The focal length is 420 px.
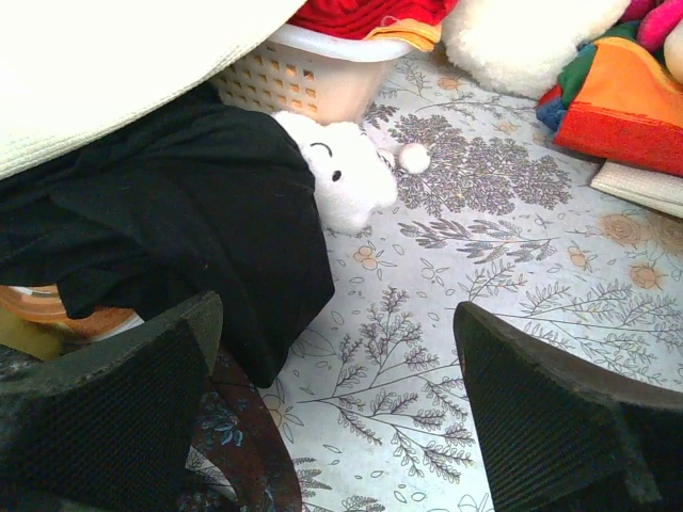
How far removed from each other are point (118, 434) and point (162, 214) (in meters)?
0.09

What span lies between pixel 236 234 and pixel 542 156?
0.883 feet

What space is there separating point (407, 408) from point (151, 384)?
16.4cm

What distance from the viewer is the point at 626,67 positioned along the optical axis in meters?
0.32

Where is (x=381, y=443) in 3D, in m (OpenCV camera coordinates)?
(0.022, 0.097, 0.221)

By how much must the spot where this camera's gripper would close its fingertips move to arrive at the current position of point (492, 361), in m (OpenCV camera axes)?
(0.043, 0.012, -0.036)

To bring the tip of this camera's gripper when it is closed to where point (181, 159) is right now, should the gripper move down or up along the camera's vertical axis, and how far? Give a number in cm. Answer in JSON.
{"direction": "up", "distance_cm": 5.9}

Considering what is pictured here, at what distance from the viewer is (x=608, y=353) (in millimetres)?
246

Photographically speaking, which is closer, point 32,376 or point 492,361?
point 32,376

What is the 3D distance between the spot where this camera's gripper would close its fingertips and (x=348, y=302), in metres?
0.12

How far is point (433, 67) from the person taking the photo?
1.299 feet

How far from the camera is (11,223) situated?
0.15 m

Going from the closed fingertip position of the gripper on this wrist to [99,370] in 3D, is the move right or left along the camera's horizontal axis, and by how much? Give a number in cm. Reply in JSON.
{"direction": "left", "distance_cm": 4.5}

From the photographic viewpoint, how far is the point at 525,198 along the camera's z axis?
30.8 cm

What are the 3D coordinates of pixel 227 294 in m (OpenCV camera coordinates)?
(-0.046, 0.013, 0.167)

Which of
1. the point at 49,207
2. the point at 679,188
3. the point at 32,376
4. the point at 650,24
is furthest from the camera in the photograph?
the point at 650,24

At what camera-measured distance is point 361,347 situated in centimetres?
25.0

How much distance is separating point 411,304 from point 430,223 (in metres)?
0.07

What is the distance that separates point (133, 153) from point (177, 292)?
6.1 centimetres

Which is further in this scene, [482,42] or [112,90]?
[482,42]

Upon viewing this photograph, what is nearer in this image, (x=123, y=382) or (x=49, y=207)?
(x=123, y=382)

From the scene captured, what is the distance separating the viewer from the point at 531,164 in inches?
12.83

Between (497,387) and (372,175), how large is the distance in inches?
7.06

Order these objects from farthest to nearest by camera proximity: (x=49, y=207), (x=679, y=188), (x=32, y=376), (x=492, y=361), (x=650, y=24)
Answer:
(x=650, y=24) > (x=679, y=188) > (x=49, y=207) > (x=492, y=361) > (x=32, y=376)

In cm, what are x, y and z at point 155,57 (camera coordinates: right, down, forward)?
(-7.6, -8.4, 16.8)

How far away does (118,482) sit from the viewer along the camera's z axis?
0.08 m

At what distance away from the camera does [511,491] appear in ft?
0.33
